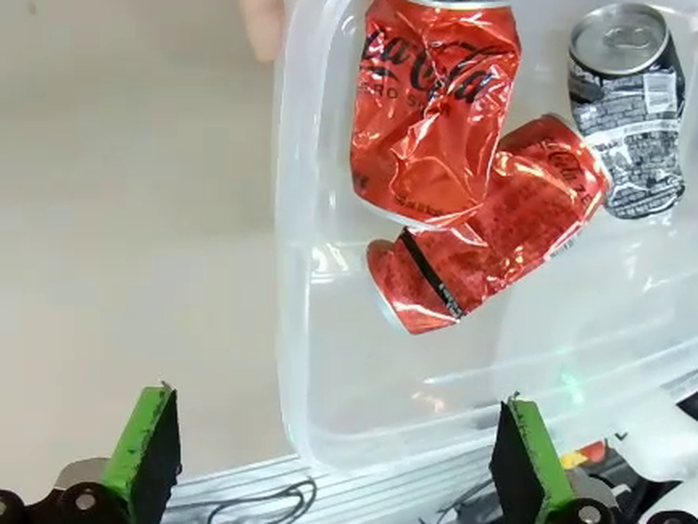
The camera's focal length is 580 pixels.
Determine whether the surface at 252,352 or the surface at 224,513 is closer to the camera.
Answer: the surface at 252,352
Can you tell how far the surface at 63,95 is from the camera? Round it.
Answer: about 30cm
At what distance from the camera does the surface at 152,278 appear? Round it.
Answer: about 39cm
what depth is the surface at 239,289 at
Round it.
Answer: about 42cm
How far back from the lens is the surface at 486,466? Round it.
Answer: about 100cm
